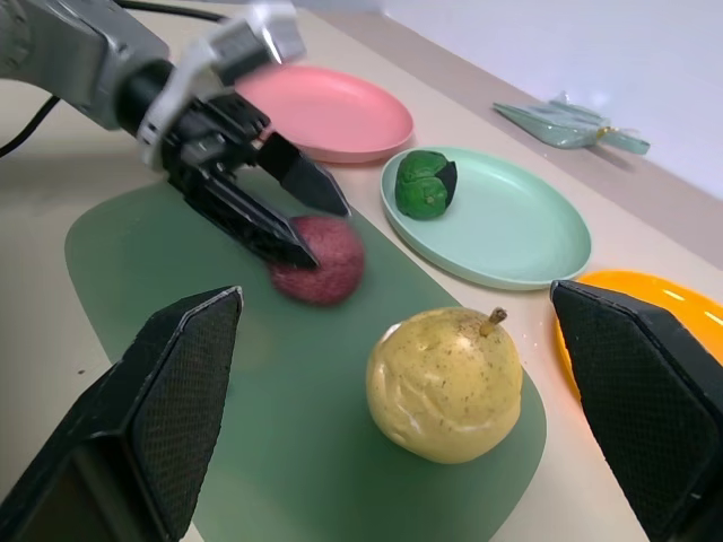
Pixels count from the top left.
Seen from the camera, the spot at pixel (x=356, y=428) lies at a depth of 232 millimeters.
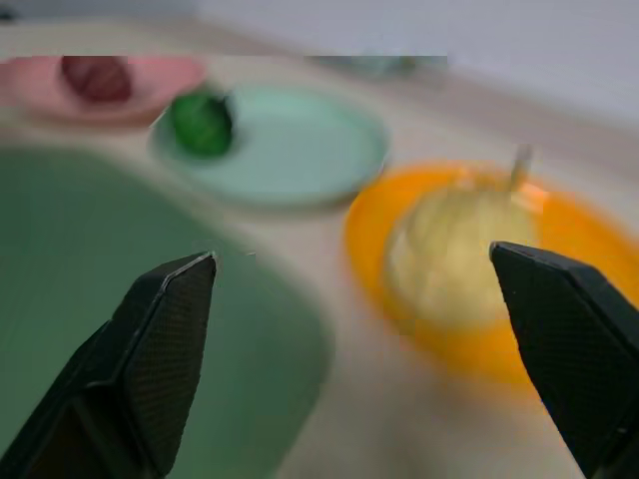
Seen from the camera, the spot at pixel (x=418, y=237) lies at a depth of 210 millimeters.
